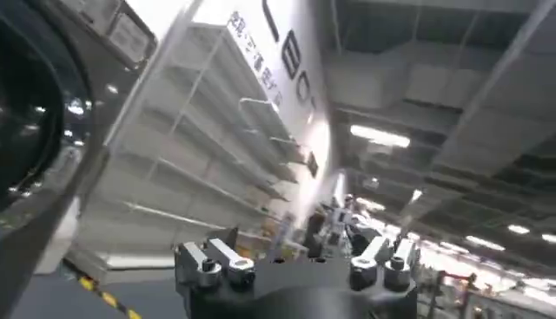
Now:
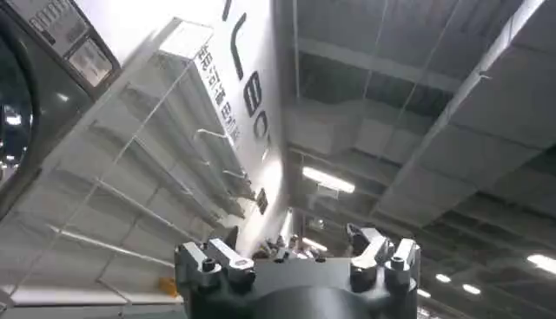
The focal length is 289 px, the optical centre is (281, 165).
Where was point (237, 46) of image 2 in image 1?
[269, 5]
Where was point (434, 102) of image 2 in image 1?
[502, 29]
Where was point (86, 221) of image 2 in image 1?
[153, 196]
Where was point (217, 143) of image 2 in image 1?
[261, 110]
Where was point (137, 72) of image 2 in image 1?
[176, 49]
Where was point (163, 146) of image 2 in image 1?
[211, 119]
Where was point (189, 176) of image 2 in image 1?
[239, 146]
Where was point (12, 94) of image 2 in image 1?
[67, 83]
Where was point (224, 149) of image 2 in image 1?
[269, 115]
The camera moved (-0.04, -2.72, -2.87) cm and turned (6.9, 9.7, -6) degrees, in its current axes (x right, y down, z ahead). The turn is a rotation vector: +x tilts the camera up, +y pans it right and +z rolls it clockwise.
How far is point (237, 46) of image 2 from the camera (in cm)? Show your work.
Match in image 1: (269, 5)
Lens distortion: small
Corrected for the turn = (269, 5) rotated by (-6.9, -9.7, 6) degrees = (236, 43)
Shift in y = 43 - 46 = -3 px, too small to triangulate
Depth: about 293.1 cm
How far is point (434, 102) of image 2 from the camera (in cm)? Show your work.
Match in image 1: (502, 29)
Lens distortion: small
Corrected for the turn = (502, 29) rotated by (-6.9, -9.7, 6) degrees = (435, 99)
Shift in y = 99 - 102 = -3 px, too small to triangulate
Depth: about 406.5 cm
